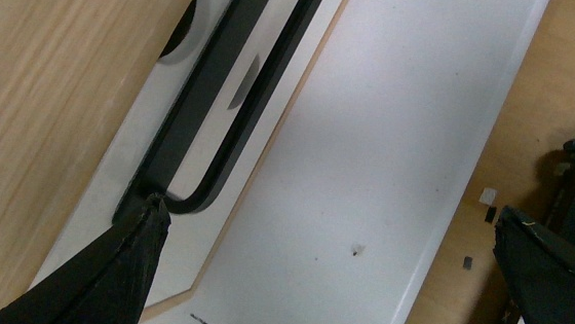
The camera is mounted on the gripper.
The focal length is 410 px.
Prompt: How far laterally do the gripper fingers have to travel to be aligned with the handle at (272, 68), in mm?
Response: Taken left-right from the claw, the handle at (272, 68) is located 16 mm left.

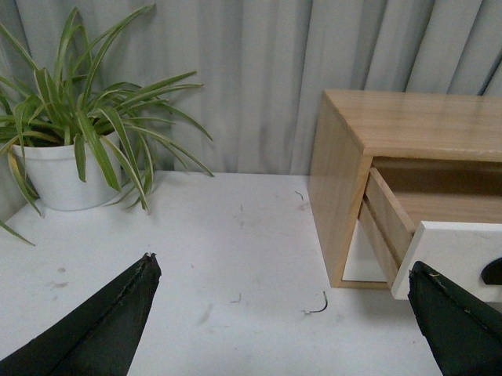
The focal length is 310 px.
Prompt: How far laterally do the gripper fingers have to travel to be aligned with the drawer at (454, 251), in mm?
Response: Taken left-right from the claw, the drawer at (454, 251) is located 143 mm right.

